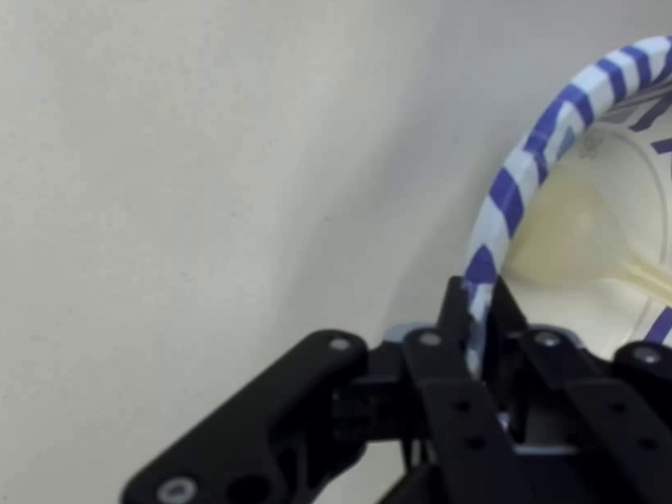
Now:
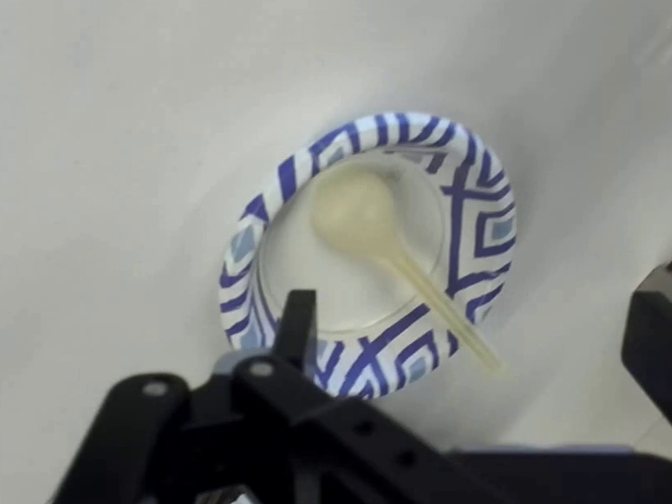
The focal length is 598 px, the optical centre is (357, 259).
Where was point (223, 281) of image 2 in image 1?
hidden
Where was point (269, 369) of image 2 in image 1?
on the gripper
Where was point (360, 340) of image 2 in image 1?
hidden
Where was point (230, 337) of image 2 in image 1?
hidden
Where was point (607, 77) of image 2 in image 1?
out of view
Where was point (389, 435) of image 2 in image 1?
on the gripper
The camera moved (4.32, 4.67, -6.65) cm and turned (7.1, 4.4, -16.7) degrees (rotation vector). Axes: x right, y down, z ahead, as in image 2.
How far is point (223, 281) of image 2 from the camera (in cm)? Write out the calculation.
Same point in image 1: hidden, so can't triangulate
Estimated depth ~ 24.0 cm
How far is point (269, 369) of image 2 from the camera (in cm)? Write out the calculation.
Same point in image 1: it moves with the camera, so can't triangulate
Estimated depth ~ 11.5 cm
